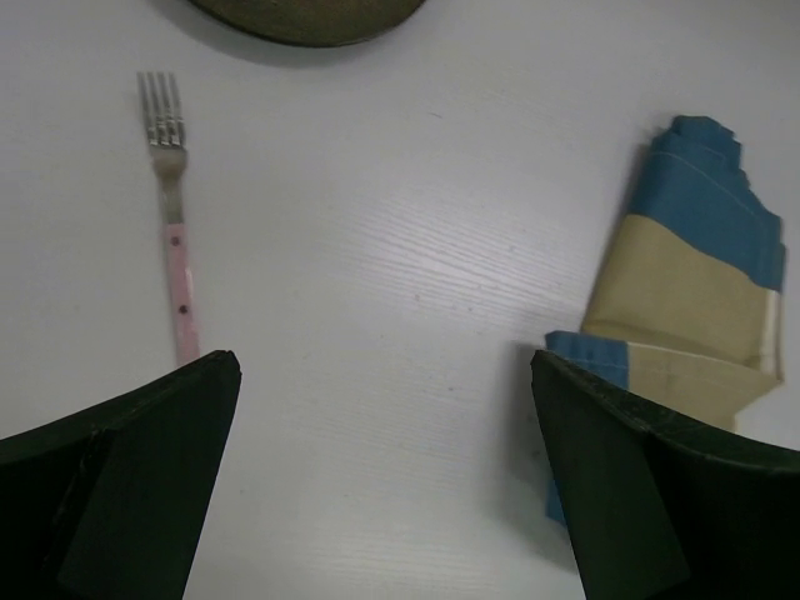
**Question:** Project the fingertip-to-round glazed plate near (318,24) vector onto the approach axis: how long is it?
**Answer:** 30.2 centimetres

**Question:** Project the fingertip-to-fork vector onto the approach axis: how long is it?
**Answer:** 24.1 centimetres

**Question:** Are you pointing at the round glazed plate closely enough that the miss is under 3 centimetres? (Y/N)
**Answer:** N

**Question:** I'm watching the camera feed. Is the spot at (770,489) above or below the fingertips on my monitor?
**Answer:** below

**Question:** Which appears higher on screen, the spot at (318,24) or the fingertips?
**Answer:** the spot at (318,24)

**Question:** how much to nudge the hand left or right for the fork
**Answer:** 16.1 centimetres to the left

